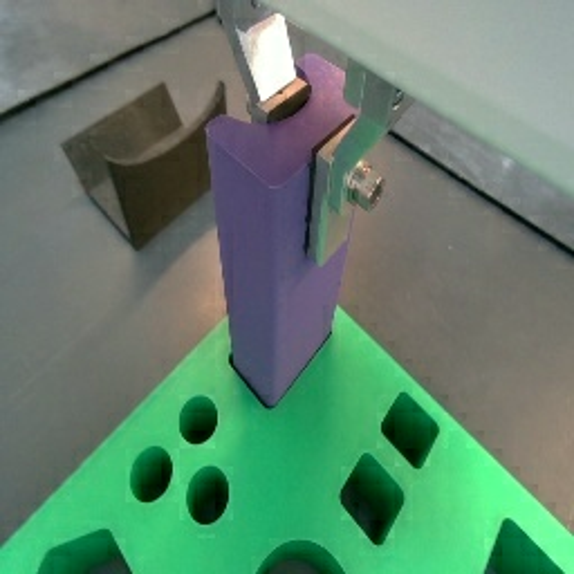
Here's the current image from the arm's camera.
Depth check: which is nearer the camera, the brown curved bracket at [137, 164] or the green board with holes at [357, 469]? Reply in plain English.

Looking at the brown curved bracket at [137, 164] and the green board with holes at [357, 469], the camera sits closer to the green board with holes.

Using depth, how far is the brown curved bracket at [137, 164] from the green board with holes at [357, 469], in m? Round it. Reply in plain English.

The actual distance between the brown curved bracket at [137, 164] and the green board with holes at [357, 469] is close to 0.23 meters.

